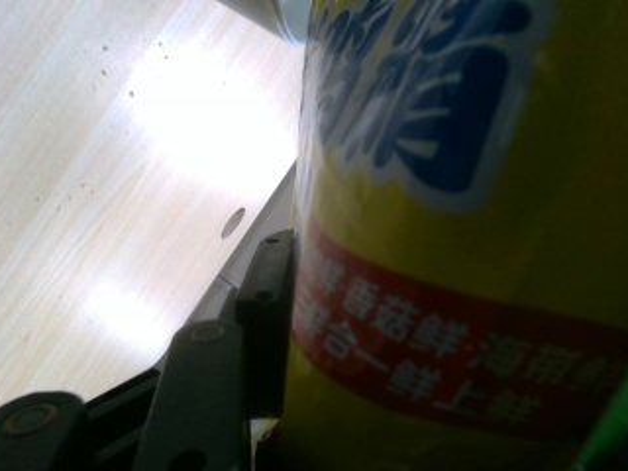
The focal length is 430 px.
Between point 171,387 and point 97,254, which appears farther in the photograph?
point 97,254

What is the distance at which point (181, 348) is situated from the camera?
77 millimetres

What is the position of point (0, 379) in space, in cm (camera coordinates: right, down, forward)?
(-19.1, 8.8, 26.5)

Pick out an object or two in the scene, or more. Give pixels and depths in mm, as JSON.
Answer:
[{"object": "bag", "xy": [501, 244], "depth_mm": 48}]

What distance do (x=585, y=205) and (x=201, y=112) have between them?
0.923 ft

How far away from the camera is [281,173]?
50.5 cm

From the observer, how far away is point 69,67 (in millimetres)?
190

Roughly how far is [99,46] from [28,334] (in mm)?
180

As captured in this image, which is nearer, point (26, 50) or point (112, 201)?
point (26, 50)

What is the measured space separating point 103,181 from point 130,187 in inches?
1.01

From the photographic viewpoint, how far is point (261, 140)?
15.97 inches

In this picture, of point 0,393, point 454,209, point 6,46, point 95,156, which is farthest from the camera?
point 0,393

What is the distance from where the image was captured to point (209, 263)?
46.8 centimetres

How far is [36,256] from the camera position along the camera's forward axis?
234mm

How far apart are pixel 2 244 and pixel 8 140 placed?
5.6cm

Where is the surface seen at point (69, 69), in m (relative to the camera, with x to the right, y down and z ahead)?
(-0.108, -0.073, 0.190)

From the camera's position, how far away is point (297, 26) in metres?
0.127

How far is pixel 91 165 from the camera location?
232mm
